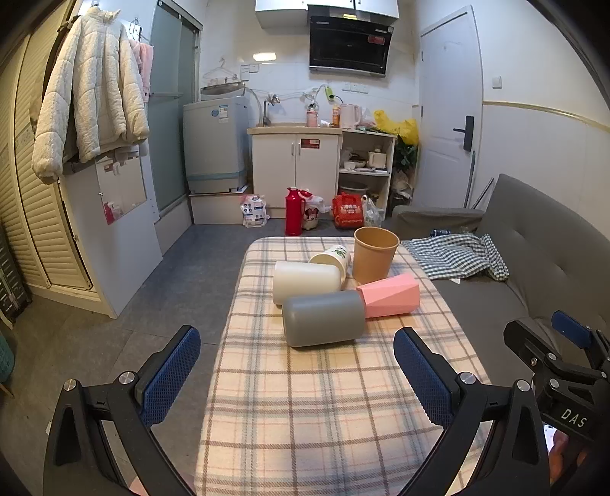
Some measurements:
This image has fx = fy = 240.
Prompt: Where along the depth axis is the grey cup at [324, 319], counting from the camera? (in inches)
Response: The grey cup at [324, 319] sits about 11.2in away.

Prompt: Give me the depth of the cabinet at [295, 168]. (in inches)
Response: I'd say 71.1in.

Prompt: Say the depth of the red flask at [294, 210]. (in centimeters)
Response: Somewhere near 165.7cm.

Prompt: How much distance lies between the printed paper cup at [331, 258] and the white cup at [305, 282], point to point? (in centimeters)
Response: Estimated: 7.4cm.

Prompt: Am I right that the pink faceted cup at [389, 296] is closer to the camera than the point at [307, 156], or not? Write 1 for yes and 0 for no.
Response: 1

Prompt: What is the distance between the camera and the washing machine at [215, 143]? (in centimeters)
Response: Its depth is about 159.6cm.

